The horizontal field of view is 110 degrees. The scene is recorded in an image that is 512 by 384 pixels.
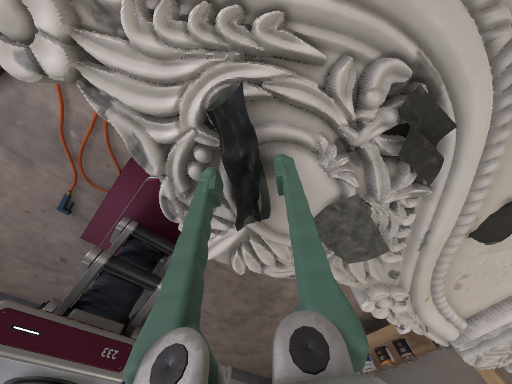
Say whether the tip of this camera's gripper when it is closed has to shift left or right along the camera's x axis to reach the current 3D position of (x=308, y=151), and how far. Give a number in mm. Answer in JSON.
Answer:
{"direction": "right", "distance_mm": 62}

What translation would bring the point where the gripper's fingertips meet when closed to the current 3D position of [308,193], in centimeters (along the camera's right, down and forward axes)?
(6.7, 1.9, 3.1)

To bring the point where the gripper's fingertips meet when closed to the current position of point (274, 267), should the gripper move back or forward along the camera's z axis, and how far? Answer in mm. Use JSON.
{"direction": "forward", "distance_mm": 88}

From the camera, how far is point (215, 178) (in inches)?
6.01

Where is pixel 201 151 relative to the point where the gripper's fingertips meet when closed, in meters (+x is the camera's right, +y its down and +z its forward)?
(-0.045, -0.022, 0.003)

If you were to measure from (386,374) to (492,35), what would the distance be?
8.685ft

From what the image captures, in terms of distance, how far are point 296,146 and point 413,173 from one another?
13.3 centimetres

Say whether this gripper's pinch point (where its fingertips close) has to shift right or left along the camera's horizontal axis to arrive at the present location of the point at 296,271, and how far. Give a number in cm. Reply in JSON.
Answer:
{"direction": "right", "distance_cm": 2.3}

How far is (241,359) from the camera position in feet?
6.733

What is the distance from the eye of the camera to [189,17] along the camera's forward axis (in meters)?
0.129

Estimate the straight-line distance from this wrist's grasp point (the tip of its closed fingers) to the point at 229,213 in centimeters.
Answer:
6.4

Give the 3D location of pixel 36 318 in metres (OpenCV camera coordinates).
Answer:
(-0.456, 0.263, 0.376)

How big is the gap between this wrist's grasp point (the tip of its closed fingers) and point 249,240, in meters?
0.103

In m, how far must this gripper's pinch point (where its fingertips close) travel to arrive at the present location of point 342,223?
0.137

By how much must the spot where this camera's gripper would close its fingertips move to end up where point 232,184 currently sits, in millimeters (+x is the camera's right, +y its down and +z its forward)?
(-16, 10, 15)

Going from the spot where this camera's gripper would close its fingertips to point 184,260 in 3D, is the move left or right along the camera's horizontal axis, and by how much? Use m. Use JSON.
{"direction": "left", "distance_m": 0.023}

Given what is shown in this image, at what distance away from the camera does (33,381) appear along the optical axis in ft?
1.215

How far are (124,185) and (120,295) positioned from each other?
430 mm

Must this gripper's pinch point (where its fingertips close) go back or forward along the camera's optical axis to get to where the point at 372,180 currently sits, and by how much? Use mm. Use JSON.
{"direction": "forward", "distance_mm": 29}

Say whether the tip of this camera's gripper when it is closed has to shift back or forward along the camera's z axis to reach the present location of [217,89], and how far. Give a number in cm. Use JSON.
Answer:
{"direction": "back", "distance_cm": 1.8}
